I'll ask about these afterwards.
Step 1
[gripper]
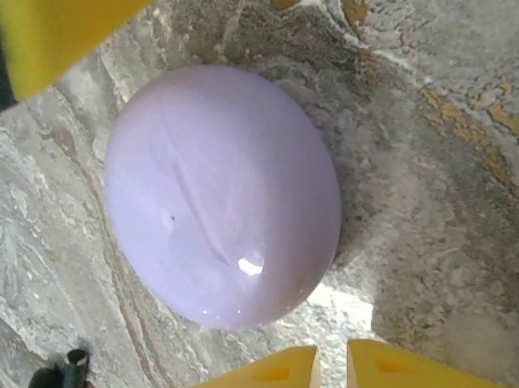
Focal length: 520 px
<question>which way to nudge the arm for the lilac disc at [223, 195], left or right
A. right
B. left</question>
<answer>B.</answer>
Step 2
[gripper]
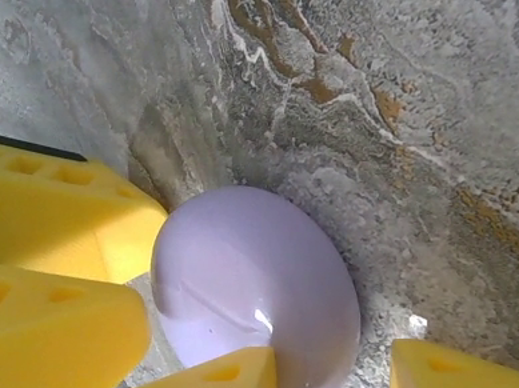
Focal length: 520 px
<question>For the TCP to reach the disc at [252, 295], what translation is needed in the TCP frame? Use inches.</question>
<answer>0.6 in to the left, 0.4 in up, 0.3 in forward</answer>
